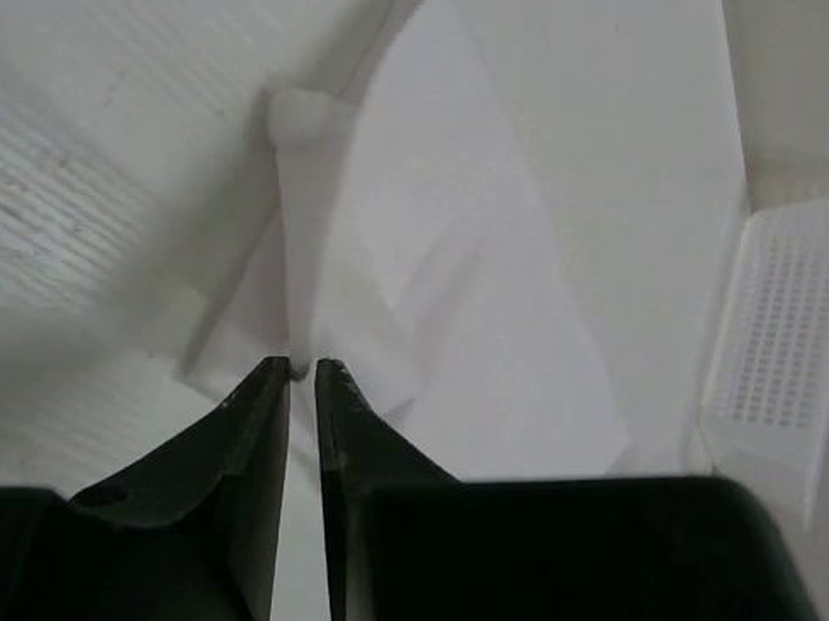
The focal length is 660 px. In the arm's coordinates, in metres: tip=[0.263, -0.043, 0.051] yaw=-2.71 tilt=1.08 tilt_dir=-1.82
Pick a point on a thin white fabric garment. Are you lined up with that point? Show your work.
Thin white fabric garment: at (422, 277)
Where the gripper would land if it went straight down: (184, 350)
Gap right in the image ~ 0.098 m
Gap up in the image ~ 0.012 m
Image right, in the arm's axes = (cos(yaw), sin(yaw)) = (cos(-2.71), sin(-2.71)) = (-0.908, -0.418)
Image up, in the arm's axes = (-sin(yaw), cos(yaw)) = (0.418, -0.908)
Move = gap right * image right + gap up * image up = 0.098 * (-0.908, -0.418) + 0.012 * (0.418, -0.908) = (-0.084, -0.052) m
Target = tip + move = (0.263, -0.043) + (-0.084, -0.052) = (0.179, -0.095) m
Length of the move = sqrt((-0.084)**2 + (-0.052)**2) = 0.099 m
Lined up (within 0.02 m)? 0.099 >= 0.02, so no
